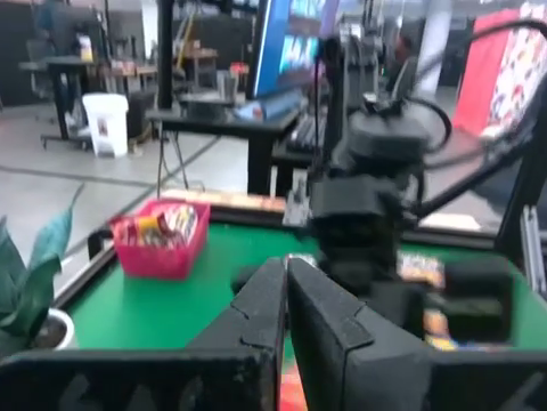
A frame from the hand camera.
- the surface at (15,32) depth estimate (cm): 478.5
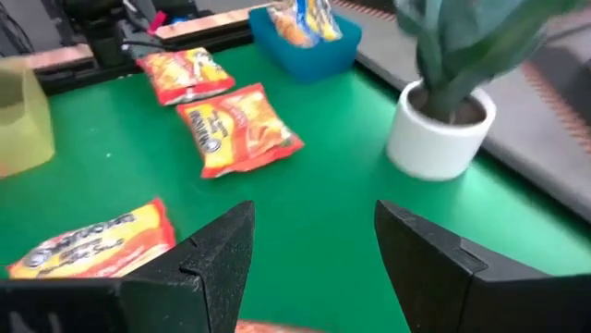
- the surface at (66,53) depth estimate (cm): 54.1
